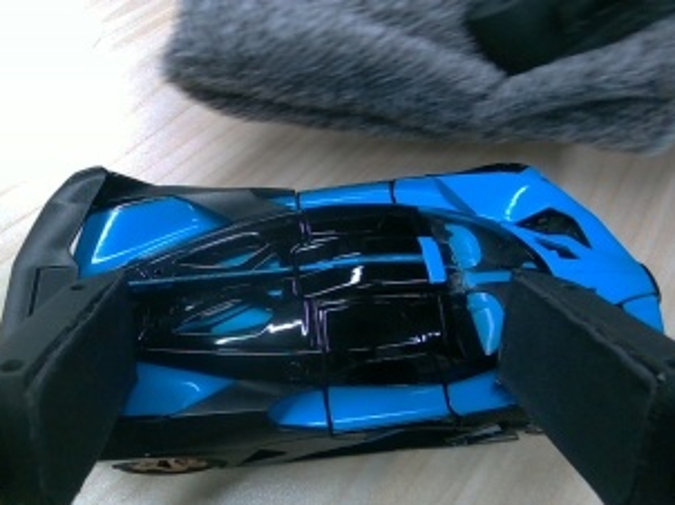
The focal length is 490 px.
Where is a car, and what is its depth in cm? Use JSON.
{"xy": [318, 296], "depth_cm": 9.2}
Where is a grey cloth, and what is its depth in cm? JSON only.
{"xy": [369, 65], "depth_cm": 12.1}
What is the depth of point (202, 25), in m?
0.12
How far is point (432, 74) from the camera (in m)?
0.12
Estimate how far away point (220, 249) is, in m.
0.10
